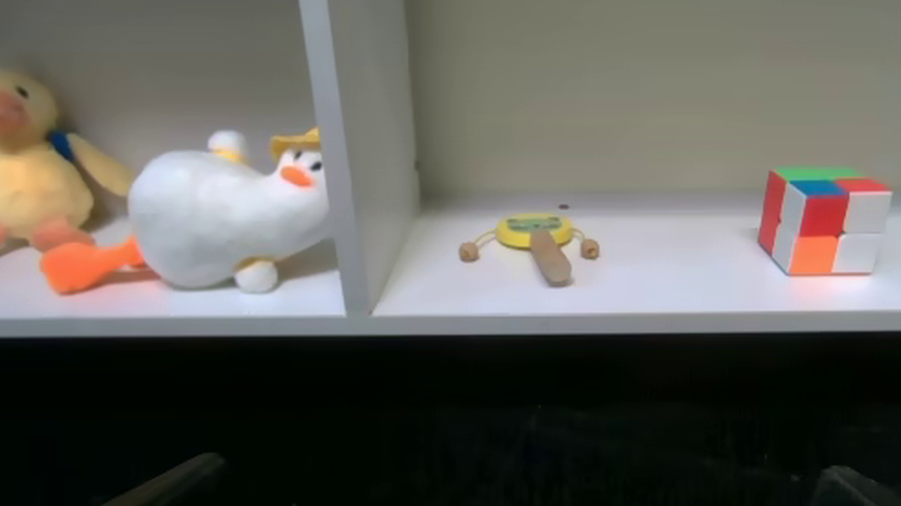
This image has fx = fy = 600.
I'd like the distance from the camera to the cube. No need to be exact. Tell me briefly. Answer: I'd estimate 332 mm.
Tell me how far the end effector's fingertips are from the white duck. No need to be exact. Tell me briefly. Answer: Something like 288 mm.
I'm aiming for the cube: left or right from here? Tell me briefly. Answer: Right, no doubt.
Lateral shift needed to align the end effector with the rattle? No need to be exact. Tell me briefly. Answer: 3 mm to the right, roughly.
